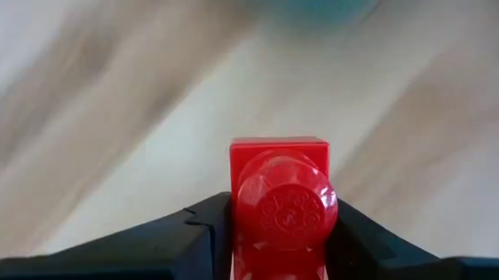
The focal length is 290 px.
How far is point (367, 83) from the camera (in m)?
0.150
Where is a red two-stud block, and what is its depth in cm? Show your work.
Position in the image: (283, 195)
Edge pixels: (235, 227), (333, 226)
Span in the image = sqrt((333 - 235)^2 + (227 - 226)^2) = 98 px
Physical span: about 2.7 cm
Distance = focal length * physical span / span in the image = 290 * 2.7 / 98 = 8.0 cm
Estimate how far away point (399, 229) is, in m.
0.143
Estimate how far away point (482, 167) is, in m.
0.146
